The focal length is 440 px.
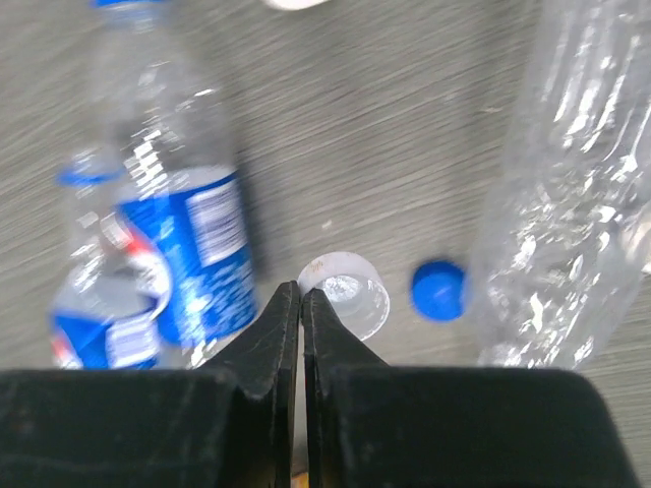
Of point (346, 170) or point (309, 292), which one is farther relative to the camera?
point (346, 170)

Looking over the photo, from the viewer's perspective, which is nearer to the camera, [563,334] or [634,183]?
[634,183]

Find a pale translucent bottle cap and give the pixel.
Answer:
(346, 294)

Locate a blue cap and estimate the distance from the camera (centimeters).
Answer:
[437,290], 22.4 centimeters

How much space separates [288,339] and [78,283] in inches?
7.27

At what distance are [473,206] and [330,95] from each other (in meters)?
0.087

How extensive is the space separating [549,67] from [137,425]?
0.206 metres

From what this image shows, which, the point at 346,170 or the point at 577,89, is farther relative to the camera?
the point at 346,170

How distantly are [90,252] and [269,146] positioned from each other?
109mm

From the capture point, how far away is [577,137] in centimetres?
19.3

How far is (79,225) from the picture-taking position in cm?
22.2

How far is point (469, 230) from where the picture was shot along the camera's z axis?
220 mm

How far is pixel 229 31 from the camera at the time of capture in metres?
0.207

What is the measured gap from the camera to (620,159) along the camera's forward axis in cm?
19.2

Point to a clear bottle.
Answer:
(588, 173)

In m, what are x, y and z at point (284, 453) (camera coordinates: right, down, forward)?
(-0.006, 0.032, 0.067)

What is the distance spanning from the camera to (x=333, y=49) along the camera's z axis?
0.200m

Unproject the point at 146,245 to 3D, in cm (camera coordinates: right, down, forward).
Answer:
(-8.2, 0.1, 19.7)

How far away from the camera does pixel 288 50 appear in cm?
20.5

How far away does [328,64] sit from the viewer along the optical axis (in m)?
0.203
